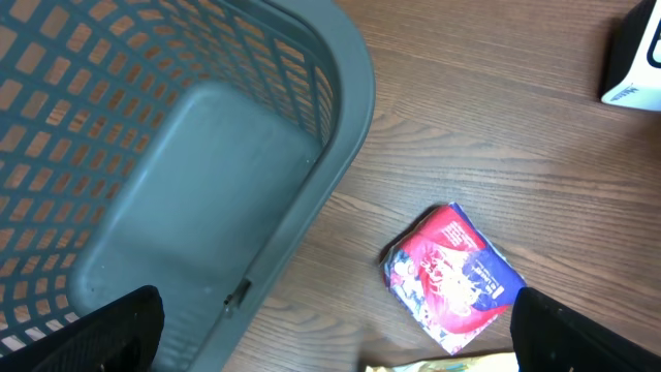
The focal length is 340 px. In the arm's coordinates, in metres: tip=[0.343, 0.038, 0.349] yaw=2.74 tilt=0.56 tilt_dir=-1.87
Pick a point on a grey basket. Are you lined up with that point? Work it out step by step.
Grey basket: pixel (187, 104)
Spot straight below the gripper: (347, 240)
Offset right in the image: about -0.219 m
Offset up in the image: about 0.181 m
Image right, in the arm's axes = (cos(yaw), sin(yaw)) = (cos(2.74), sin(2.74)) = (-0.920, 0.391)
Image up, in the arm's axes = (-sin(yaw), cos(yaw)) = (-0.391, -0.920)
Move = offset right * image right + offset up * image up = -0.219 * (-0.920, 0.391) + 0.181 * (-0.391, -0.920) = (0.131, -0.252) m
New position = tip + move = (0.343, 0.038) + (0.131, -0.252) = (0.474, -0.214) m
Distance to move = sqrt(0.131^2 + (-0.252)^2) = 0.284 m
Lined up (within 0.02 m)? 0.284 >= 0.02, so no
